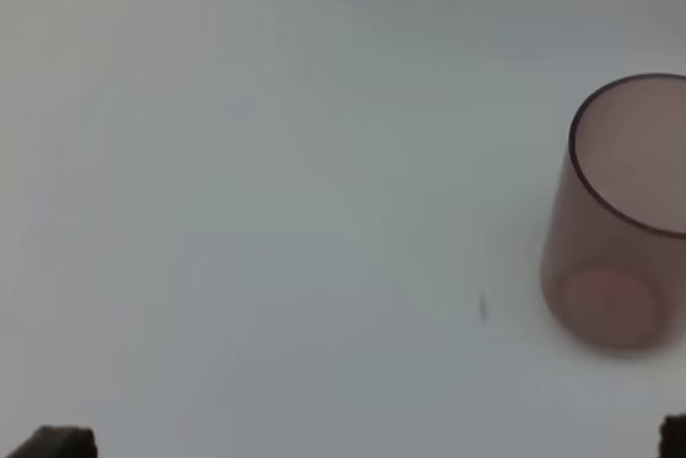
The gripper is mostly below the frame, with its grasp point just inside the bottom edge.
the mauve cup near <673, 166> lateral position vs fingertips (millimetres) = 117 to the right
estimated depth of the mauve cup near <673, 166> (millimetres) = 368
